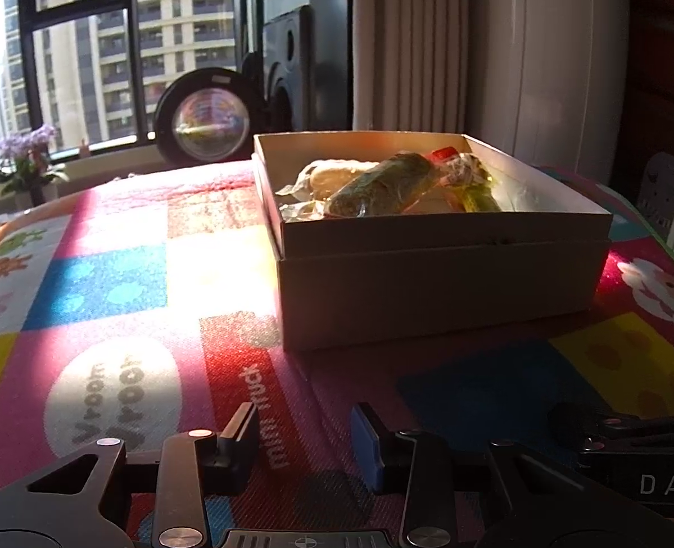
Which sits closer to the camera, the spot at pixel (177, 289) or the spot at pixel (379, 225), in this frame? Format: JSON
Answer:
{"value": "spot at pixel (379, 225)"}
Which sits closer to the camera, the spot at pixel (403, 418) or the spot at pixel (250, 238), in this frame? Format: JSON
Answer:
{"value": "spot at pixel (403, 418)"}
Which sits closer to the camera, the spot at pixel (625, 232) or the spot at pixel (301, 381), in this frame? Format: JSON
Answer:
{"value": "spot at pixel (301, 381)"}
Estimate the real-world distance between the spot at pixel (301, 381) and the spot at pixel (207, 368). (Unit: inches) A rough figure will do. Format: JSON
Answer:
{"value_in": 2}
